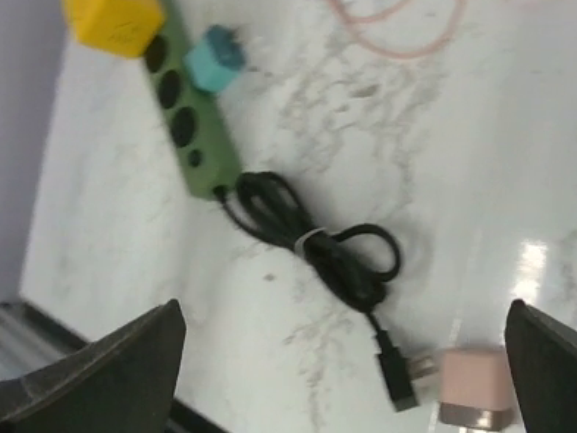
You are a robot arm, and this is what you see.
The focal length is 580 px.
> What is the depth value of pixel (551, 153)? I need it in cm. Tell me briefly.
Somewhere near 33.2 cm.
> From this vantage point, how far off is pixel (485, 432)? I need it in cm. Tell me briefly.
The depth is 34.1 cm.
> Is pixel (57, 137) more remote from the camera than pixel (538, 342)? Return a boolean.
true
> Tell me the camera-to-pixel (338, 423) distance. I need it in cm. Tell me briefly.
About 41.6 cm from the camera.
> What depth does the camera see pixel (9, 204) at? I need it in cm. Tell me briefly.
I'd say 79.4 cm.
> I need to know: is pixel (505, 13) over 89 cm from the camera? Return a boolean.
false
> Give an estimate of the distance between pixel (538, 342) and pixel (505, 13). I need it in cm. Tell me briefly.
roughly 30.2 cm
